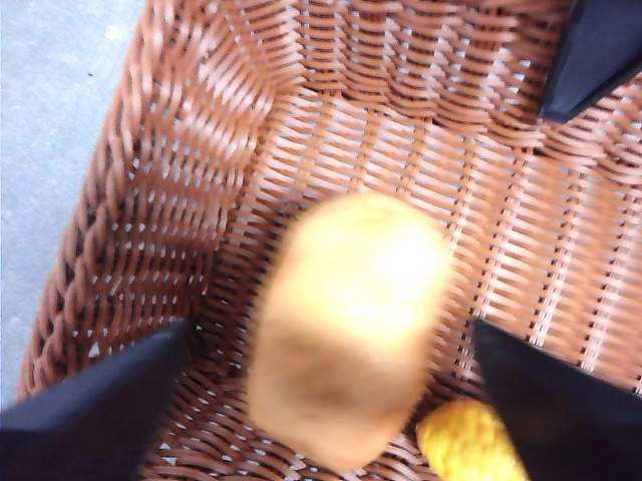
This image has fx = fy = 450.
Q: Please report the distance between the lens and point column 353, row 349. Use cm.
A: Point column 353, row 349 sits about 16.1 cm away.
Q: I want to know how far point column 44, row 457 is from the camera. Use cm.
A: The depth is 7.7 cm.
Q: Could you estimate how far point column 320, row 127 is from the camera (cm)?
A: Roughly 22.5 cm from the viewpoint.
